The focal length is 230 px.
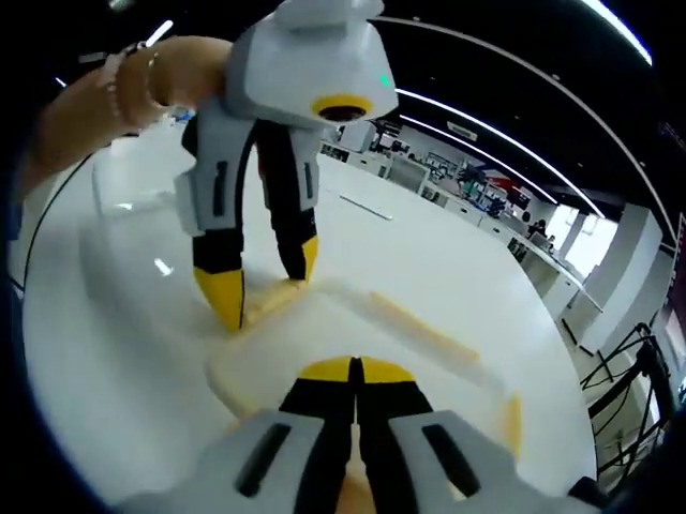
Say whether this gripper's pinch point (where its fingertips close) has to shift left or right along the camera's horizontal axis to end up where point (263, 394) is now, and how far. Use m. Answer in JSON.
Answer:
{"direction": "left", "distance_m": 0.061}

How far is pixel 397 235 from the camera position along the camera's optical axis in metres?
0.395

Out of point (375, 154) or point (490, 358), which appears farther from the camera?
point (375, 154)

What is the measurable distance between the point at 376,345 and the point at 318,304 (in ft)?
0.185

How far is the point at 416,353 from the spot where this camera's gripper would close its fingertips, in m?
0.059

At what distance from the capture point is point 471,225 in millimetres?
910

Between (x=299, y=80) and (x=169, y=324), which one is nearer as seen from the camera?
(x=299, y=80)

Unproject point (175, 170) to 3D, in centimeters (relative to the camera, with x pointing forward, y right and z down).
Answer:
(30.7, -34.7, -17.3)

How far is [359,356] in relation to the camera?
0.487ft

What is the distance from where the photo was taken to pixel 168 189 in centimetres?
24.2

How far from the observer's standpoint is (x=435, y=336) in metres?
0.193

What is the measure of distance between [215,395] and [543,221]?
210.11 inches

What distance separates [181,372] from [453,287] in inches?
12.58

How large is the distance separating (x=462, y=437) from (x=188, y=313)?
0.534 feet

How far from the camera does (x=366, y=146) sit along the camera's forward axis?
8.065 ft

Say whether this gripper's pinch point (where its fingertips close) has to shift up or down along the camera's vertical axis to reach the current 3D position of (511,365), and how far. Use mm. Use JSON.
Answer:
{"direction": "down", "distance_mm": 62}

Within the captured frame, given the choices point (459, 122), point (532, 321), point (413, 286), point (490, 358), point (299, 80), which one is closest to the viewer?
point (299, 80)

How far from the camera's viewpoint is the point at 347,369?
8.8cm

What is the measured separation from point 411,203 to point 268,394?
0.713 meters

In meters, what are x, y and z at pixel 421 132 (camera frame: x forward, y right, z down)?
(4.910, 1.696, -3.261)

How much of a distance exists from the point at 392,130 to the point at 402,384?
6121 millimetres

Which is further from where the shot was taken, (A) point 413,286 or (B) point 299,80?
(A) point 413,286

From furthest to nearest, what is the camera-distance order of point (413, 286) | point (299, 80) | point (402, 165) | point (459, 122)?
1. point (459, 122)
2. point (402, 165)
3. point (413, 286)
4. point (299, 80)

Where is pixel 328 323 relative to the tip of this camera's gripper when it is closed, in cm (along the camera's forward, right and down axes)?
(3.8, -3.1, -0.7)

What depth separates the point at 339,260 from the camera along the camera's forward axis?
250mm

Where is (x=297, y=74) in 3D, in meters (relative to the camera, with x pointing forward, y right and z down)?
(0.062, -0.022, -0.070)

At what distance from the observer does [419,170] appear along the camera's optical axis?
2.133 metres
